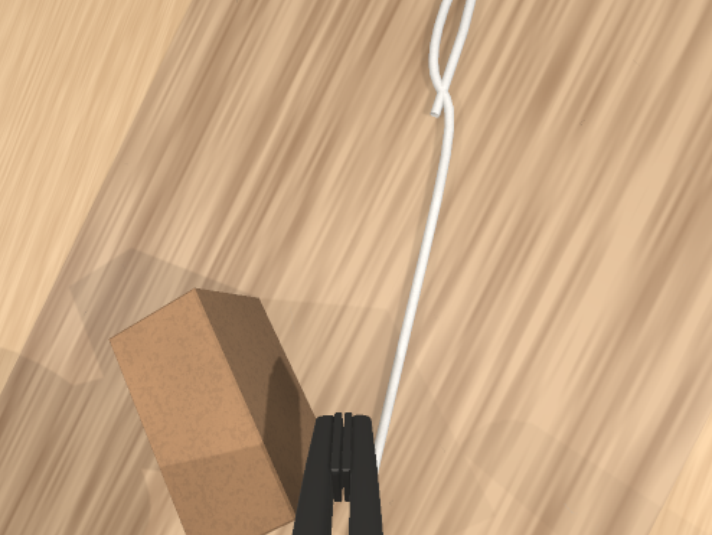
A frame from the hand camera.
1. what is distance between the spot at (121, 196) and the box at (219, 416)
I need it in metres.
Approximately 0.137 metres
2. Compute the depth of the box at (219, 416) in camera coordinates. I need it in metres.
Approximately 0.141 metres
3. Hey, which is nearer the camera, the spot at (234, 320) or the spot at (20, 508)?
The spot at (234, 320)
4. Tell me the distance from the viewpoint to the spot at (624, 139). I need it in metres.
Approximately 0.174 metres
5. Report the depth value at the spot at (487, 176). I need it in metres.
Approximately 0.184 metres
